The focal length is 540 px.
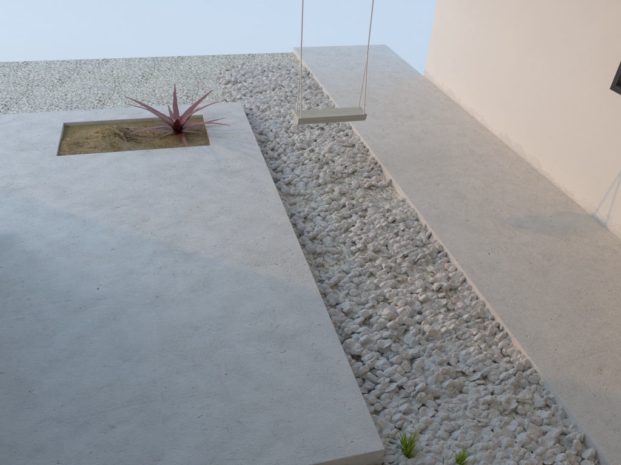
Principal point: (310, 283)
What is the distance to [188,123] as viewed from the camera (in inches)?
163

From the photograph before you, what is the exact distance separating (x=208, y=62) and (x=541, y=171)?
11.5 ft

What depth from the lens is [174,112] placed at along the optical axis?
394 centimetres

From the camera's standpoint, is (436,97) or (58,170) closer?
(58,170)

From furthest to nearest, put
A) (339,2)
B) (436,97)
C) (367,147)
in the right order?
1. (339,2)
2. (436,97)
3. (367,147)

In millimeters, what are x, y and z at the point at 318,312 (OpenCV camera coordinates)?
(35, 136, 2496)

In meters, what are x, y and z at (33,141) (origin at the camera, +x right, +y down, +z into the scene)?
(-1.92, -0.98, 3.71)

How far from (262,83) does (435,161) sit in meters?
2.01

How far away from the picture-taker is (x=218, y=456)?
189cm

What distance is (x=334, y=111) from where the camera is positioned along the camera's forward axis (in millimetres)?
3510

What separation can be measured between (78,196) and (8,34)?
663 centimetres

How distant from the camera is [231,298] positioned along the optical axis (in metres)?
2.54

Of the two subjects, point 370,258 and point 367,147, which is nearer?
point 370,258

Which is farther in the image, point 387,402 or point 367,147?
point 367,147

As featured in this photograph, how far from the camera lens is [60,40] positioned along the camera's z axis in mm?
7900

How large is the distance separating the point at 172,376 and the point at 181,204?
4.35 feet

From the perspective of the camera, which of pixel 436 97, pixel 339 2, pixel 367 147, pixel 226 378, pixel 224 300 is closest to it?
pixel 226 378

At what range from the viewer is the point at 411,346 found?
247 cm

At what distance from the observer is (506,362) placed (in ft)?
7.97

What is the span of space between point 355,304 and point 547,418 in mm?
992

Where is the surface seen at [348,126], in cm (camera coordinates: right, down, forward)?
(31, -126, 432)

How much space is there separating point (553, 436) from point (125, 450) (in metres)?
1.63

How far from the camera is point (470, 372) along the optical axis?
2361 mm
